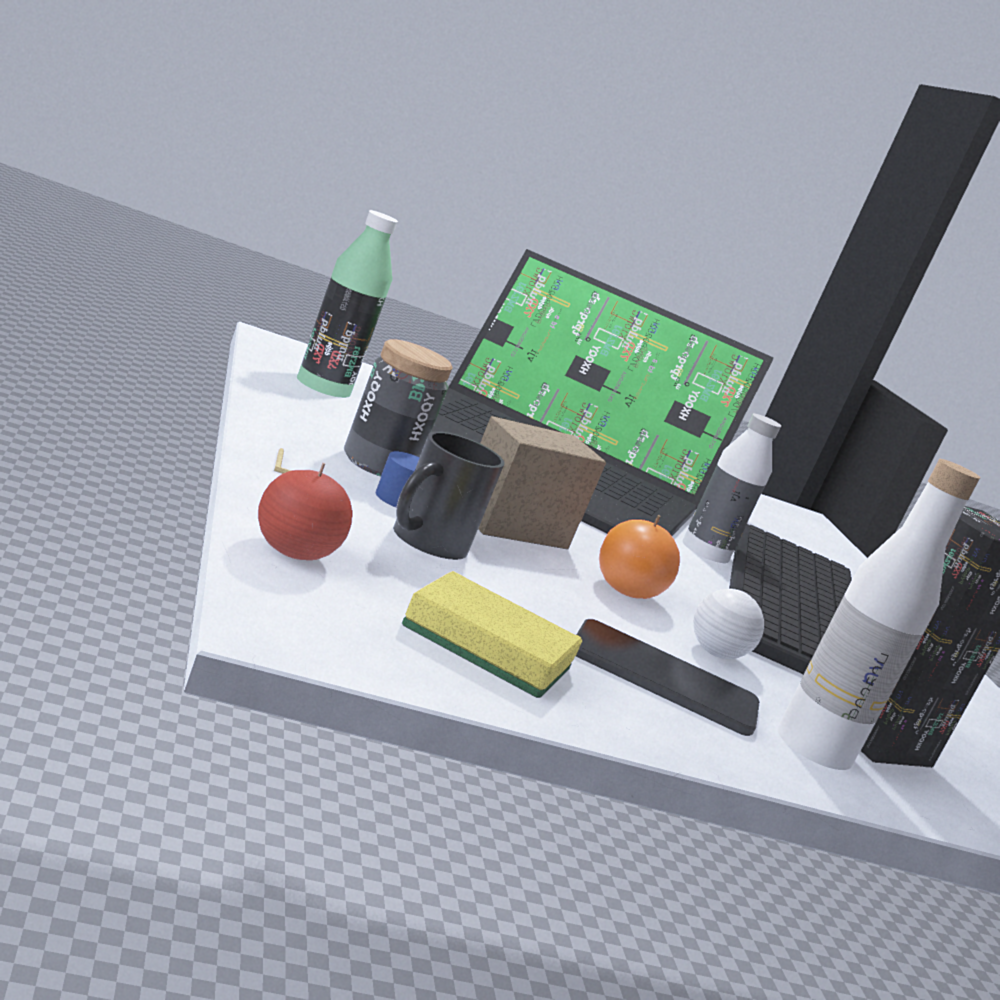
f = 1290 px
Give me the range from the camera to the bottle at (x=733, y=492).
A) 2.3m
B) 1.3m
B)
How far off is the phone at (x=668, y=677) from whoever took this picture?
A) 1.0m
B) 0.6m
A)
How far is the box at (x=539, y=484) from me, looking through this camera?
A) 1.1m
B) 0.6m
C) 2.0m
A)
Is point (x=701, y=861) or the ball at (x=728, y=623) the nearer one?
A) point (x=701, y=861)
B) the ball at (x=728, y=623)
B)
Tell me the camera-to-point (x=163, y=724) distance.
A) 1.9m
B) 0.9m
A)
